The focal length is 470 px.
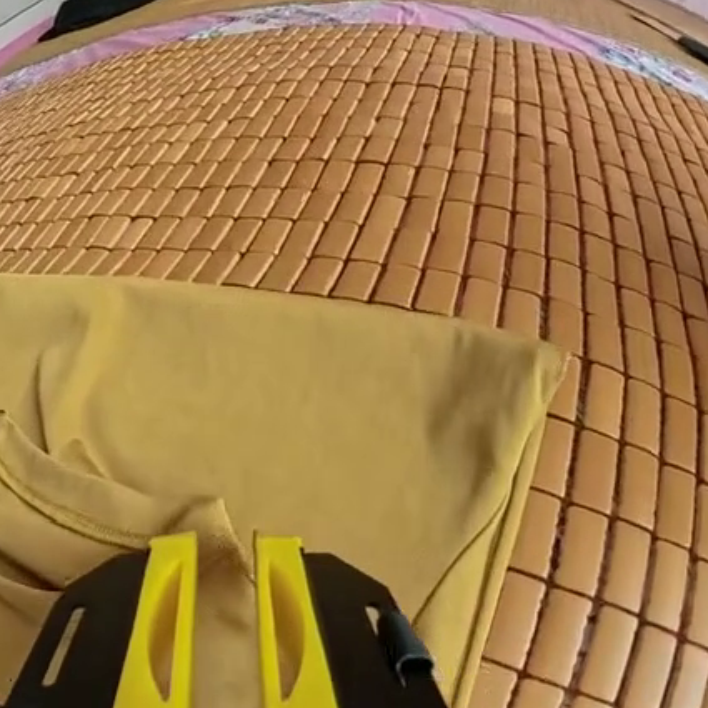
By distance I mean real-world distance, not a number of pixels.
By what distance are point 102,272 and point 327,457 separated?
233mm

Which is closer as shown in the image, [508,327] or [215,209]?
[508,327]

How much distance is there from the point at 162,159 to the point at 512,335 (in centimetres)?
35.2

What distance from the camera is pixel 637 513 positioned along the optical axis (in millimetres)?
201

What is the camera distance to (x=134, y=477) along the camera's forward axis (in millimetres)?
216

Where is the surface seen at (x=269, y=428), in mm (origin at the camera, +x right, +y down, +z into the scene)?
(-42, 36, 231)

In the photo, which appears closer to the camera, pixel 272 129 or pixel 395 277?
pixel 395 277

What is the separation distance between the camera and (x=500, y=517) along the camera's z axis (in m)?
0.193

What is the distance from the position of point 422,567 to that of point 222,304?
0.191 metres

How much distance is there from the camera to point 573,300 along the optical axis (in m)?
0.281

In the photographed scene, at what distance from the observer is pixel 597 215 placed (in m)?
0.335

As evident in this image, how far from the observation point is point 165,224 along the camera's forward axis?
0.355 meters

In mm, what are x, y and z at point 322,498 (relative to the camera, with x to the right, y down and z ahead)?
(-13, 64, 206)

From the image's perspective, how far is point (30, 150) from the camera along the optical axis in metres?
0.510

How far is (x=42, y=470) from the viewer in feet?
0.679

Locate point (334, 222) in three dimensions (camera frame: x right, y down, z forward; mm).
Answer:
(-11, -91, 332)

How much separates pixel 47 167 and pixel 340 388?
461 mm

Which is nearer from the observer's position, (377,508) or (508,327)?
(377,508)

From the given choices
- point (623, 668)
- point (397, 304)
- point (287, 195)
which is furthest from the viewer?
point (287, 195)

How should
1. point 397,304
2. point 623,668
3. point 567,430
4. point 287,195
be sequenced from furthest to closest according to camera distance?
point 287,195
point 397,304
point 567,430
point 623,668

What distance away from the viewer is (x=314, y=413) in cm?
23.5

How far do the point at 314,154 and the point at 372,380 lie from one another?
236 millimetres

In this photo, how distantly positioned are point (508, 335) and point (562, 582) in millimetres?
118
